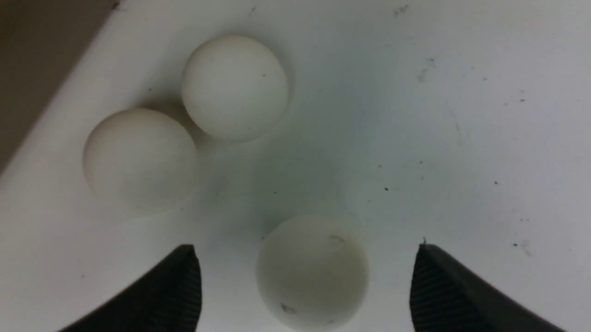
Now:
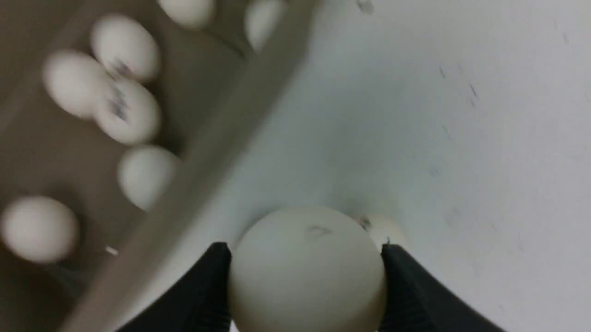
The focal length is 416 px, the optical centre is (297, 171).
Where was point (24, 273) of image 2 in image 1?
out of view
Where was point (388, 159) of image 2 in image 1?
[345, 24]
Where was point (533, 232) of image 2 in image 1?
[548, 107]
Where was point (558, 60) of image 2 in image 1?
out of view
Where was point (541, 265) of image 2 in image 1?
[561, 151]
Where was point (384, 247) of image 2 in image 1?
on the gripper
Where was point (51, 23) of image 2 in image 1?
out of view
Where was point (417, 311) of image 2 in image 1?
on the gripper
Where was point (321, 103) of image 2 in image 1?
out of view
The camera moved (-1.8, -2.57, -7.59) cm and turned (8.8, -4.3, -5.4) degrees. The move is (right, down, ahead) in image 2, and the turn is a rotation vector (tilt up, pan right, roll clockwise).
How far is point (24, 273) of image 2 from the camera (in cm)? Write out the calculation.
Match in image 1: out of view, so can't triangulate
Depth ~ 25.7 cm
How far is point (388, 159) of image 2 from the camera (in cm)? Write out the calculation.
Match in image 1: (345, 24)
Lens distortion: small
Without the rotation = (345, 24) rotated by (-8.8, 4.3, 5.4) degrees = (385, 98)
Disparity in y = 98 - 159 = -61 px
Pixels from centre = 98 - 171 = -73 px
Depth = (focal length * move down - pixels from centre * move ahead) / disparity = (416 * (-2.57) - (-73) * (-7.59)) / (-61) = (-1069.12 - 554.07) / (-61) = -1623.19 / (-61) = 26.6 cm
